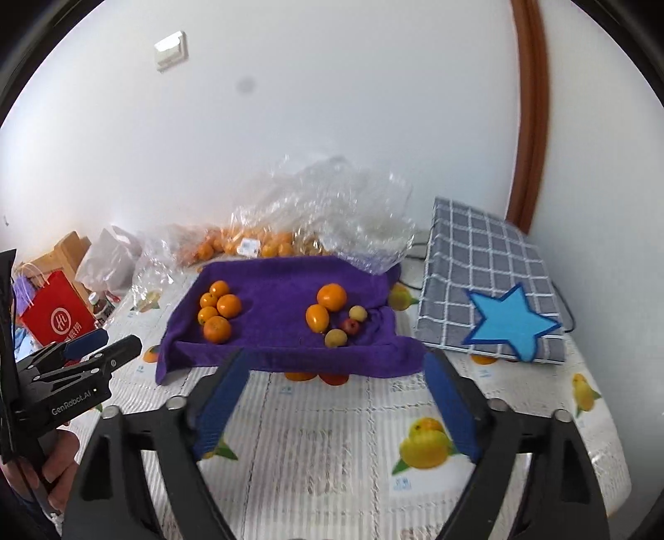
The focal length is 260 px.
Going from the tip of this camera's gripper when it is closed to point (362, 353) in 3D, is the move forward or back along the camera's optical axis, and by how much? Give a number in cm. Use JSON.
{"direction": "forward", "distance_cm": 15.2}

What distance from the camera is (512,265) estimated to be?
37.5 centimetres

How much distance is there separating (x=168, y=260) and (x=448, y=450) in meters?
0.596

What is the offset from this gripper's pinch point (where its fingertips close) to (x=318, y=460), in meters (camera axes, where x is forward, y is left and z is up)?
(0.081, 0.019, -0.141)

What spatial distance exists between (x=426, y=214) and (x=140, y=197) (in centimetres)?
78.9

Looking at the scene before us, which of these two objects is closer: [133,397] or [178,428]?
[178,428]

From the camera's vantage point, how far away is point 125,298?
1.465 feet

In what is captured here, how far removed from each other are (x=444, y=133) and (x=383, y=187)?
0.826 ft

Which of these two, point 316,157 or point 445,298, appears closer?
point 445,298

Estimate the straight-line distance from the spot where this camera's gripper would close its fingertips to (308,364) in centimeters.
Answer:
18.0

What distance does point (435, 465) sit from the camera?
19.0 centimetres

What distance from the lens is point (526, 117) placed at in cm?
36.2

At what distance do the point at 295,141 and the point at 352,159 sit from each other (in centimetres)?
12.8

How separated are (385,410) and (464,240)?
32.5cm

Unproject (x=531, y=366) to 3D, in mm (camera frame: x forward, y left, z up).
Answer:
(259, -264, -114)

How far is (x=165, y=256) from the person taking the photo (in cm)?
47.3

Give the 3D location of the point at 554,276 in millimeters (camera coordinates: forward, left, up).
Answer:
(418, -486, 12)

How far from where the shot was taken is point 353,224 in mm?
462

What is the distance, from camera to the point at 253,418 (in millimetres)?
253

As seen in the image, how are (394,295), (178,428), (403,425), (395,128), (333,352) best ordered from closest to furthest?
(178,428), (403,425), (333,352), (394,295), (395,128)

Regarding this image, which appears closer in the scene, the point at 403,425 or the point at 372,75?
the point at 403,425

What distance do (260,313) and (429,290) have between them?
0.262 metres

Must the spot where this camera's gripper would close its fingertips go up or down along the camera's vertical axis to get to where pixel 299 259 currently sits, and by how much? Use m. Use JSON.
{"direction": "up", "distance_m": 0.077}

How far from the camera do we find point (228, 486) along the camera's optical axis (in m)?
0.181

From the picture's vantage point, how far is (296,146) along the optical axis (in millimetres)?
490

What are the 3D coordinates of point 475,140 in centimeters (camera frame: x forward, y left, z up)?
(45.1, -31.4, 31.9)

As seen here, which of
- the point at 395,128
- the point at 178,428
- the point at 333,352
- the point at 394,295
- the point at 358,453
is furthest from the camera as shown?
the point at 395,128
